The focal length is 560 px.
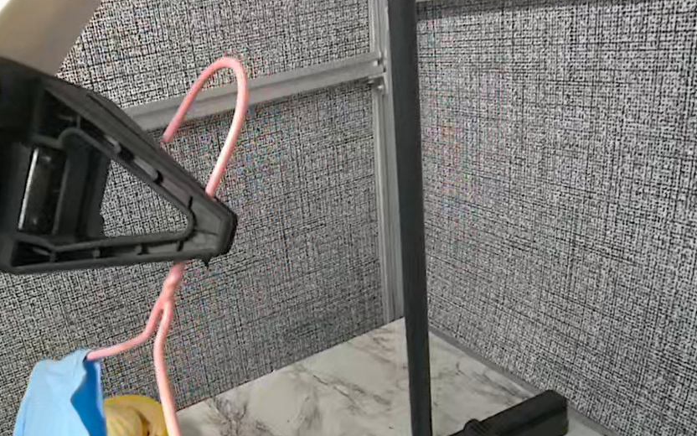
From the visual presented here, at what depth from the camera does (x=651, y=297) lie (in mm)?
663

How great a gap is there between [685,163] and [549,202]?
165 millimetres

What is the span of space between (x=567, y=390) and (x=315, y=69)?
20.88 inches

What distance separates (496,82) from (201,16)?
1.280ft

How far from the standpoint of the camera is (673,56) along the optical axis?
60.2 centimetres

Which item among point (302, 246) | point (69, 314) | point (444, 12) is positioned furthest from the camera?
point (302, 246)

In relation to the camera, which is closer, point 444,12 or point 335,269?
point 444,12

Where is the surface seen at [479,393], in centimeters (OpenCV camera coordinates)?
(17.3, 22.9, 79.9)

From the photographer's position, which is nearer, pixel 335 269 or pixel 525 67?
pixel 525 67

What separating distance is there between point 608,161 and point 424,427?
1.100 feet

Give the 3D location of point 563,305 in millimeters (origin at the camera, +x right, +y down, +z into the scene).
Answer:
(261, 108, 762)

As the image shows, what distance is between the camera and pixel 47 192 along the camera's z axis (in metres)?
0.184

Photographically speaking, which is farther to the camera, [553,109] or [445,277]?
[445,277]

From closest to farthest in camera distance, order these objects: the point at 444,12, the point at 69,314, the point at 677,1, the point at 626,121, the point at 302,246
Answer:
the point at 677,1, the point at 626,121, the point at 69,314, the point at 444,12, the point at 302,246

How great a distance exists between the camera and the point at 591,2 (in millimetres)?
664

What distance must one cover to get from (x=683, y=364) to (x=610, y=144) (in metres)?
0.226

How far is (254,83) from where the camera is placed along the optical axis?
31.23 inches

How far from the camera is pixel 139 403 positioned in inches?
27.42

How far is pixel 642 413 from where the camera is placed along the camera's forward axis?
689 millimetres

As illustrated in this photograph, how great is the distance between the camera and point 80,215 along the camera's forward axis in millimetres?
195

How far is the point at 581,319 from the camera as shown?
0.741 metres

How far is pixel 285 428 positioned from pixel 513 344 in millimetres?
347

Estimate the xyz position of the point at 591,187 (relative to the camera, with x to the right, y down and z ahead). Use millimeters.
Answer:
(265, -27, 703)
